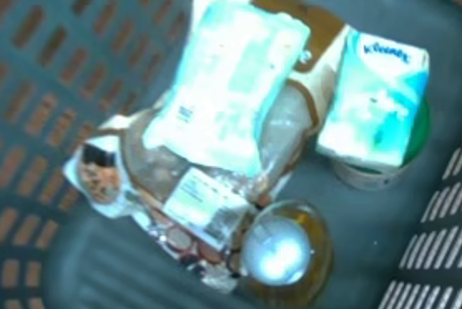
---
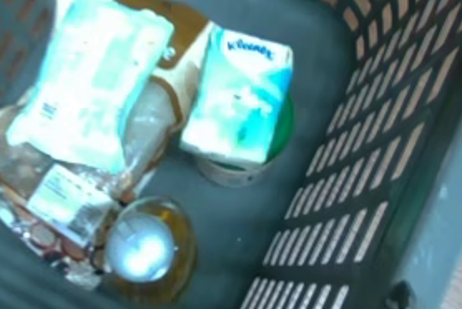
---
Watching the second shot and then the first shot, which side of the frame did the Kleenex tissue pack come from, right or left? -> left
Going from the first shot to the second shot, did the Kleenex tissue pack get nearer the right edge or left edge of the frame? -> left edge
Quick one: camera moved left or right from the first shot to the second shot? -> right
